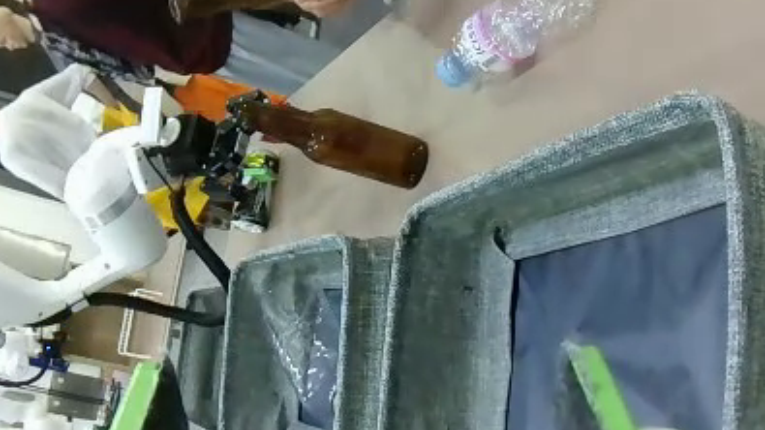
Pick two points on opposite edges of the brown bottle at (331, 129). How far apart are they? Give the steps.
True size ~ 5.4 cm
Opposite edges: (321, 163), (338, 110)
Size in pixels = sqrt((338 - 321)**2 + (163 - 110)**2) = 56 px
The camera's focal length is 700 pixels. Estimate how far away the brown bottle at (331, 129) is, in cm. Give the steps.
Depth = focal length * true size / size in pixels = 700 * 5.4 / 56 = 67.5 cm
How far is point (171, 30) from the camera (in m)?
2.30
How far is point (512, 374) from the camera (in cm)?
49.1
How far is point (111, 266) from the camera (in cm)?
91.8
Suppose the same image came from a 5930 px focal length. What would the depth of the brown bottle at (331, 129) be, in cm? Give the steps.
Depth = focal length * true size / size in pixels = 5930 * 5.4 / 56 = 571.8 cm
